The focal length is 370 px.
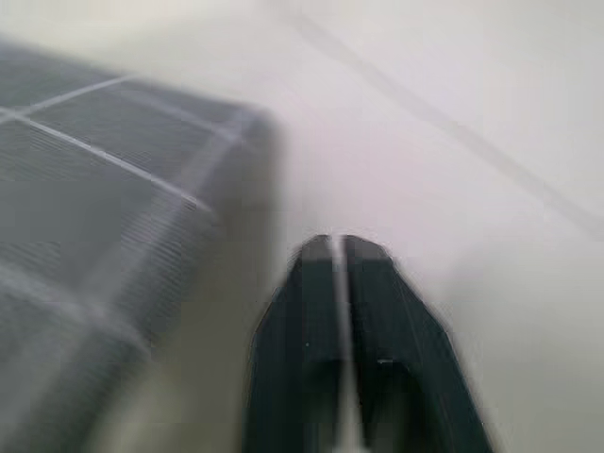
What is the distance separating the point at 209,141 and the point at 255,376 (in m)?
0.095

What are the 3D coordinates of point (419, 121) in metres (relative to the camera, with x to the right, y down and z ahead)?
(0.054, -0.047, 0.164)

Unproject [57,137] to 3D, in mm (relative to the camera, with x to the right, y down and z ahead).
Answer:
(-74, -28, 113)

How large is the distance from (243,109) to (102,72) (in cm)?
5.6

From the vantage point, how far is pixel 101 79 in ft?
0.464

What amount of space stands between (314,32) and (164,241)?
0.142m

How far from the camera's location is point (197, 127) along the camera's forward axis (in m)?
0.136

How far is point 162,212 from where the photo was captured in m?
0.099

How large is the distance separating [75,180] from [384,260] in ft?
0.277

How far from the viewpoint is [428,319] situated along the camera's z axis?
0.220ft

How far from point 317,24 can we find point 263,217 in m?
0.121

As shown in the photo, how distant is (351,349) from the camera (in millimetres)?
68

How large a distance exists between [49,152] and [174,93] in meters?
0.055

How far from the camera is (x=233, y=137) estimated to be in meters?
0.141

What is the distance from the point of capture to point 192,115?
5.59 inches

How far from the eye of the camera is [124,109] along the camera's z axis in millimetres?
130

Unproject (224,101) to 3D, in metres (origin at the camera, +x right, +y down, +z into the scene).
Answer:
(-0.030, -0.051, 0.150)

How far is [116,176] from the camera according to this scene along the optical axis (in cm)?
10.3
